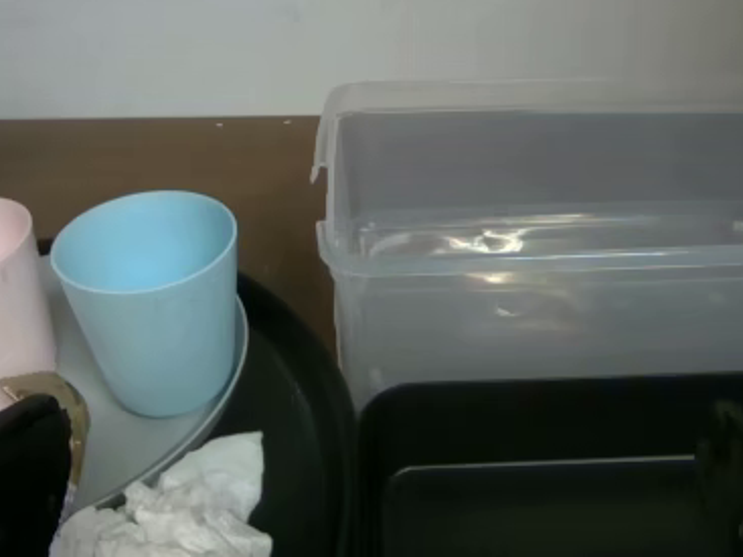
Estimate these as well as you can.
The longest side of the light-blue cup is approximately 102 mm.
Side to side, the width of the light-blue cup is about 66 mm.
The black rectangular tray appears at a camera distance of 285 mm.
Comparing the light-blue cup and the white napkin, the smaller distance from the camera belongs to the white napkin.
